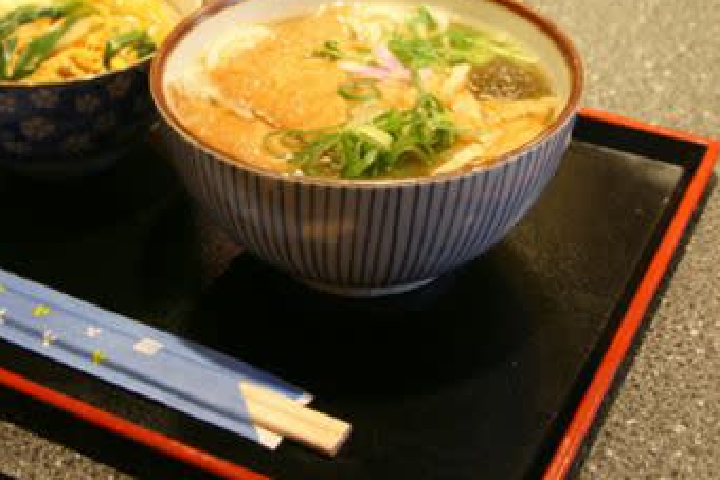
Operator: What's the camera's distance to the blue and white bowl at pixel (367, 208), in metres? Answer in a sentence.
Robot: The blue and white bowl at pixel (367, 208) appears at a camera distance of 0.624 m.
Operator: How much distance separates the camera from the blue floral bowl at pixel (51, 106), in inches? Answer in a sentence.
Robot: Along the camera's viewing axis, the blue floral bowl at pixel (51, 106) is 29.0 in out.
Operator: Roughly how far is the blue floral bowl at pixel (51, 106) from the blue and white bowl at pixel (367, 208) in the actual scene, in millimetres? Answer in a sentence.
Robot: Measured in 3D, the distance from the blue floral bowl at pixel (51, 106) to the blue and white bowl at pixel (367, 208) is 175 mm.
